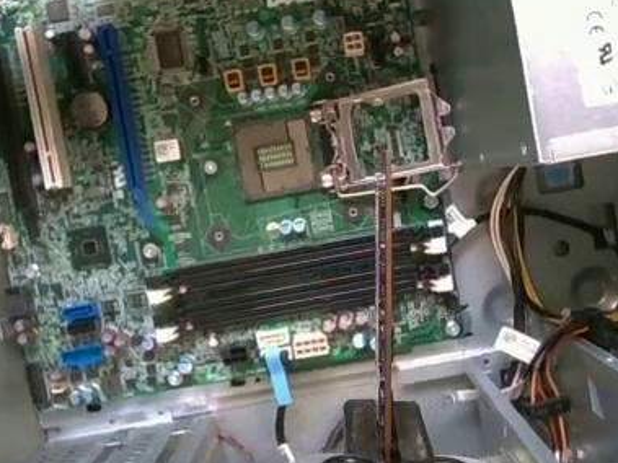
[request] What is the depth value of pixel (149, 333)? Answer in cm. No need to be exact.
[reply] 36 centimetres
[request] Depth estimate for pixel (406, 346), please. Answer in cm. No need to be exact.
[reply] 36 centimetres
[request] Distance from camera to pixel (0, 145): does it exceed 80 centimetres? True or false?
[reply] False
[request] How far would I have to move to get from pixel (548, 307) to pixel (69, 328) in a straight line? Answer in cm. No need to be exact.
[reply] 27 centimetres
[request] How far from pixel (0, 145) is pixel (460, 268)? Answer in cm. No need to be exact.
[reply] 26 centimetres
